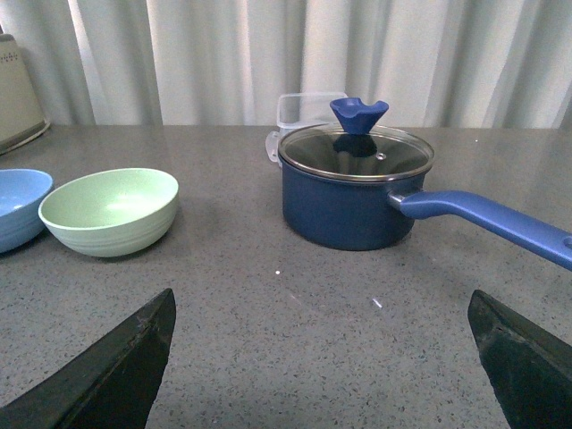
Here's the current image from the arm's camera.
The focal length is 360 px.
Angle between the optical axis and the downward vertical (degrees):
60
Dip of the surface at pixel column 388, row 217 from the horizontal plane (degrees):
83
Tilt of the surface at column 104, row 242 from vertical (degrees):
16
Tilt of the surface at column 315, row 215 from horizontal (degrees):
86
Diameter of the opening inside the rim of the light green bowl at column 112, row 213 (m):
0.130
